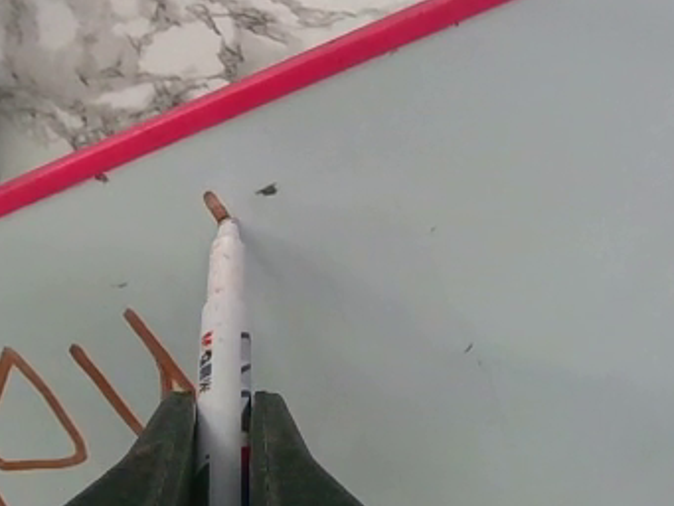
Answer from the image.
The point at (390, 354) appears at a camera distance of 204mm.
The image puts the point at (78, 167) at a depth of 169mm.
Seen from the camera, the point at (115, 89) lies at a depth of 479mm.
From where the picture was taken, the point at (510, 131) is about 181mm away.
